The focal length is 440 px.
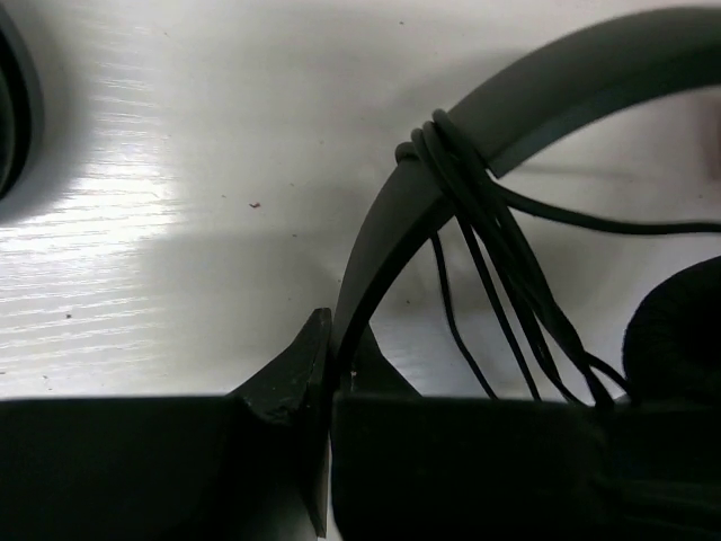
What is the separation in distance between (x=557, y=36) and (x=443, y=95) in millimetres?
49

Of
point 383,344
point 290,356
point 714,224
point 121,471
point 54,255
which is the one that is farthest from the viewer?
point 714,224

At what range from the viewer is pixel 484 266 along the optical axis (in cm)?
16.6

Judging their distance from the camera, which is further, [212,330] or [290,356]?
[212,330]

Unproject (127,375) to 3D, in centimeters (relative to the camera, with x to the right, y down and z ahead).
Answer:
(-7.3, 3.2, 13.7)

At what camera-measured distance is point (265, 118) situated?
13.1 cm

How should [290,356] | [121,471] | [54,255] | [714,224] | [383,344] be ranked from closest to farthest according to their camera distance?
[121,471]
[290,356]
[54,255]
[383,344]
[714,224]

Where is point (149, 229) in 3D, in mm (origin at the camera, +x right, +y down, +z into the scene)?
(-62, -13, 129)

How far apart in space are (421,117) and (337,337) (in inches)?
3.30

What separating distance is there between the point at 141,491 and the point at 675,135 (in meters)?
0.22

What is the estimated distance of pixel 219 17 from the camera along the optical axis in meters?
0.12

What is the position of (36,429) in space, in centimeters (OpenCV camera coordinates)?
(-2.4, 1.2, 3.3)

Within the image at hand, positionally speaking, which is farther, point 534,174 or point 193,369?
point 534,174

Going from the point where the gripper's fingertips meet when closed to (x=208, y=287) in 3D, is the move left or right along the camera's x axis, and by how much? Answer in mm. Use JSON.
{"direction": "left", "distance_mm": 41}

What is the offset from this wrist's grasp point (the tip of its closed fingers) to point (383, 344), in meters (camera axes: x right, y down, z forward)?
(0.015, 0.009, 0.013)

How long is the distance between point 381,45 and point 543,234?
0.304ft

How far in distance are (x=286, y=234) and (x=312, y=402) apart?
0.237ft

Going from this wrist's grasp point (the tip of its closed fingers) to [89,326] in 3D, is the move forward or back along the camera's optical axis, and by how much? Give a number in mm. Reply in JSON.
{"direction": "back", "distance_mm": 19}

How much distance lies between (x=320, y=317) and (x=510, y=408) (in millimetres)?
108

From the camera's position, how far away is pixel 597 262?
0.604ft

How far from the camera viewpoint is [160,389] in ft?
0.46

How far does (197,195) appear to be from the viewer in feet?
0.43

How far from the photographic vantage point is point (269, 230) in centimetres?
14.0

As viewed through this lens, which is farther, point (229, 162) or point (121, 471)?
point (229, 162)

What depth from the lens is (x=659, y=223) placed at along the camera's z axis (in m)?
0.19

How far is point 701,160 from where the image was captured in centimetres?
18.8

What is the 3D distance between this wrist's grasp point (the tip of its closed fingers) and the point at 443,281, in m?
0.04
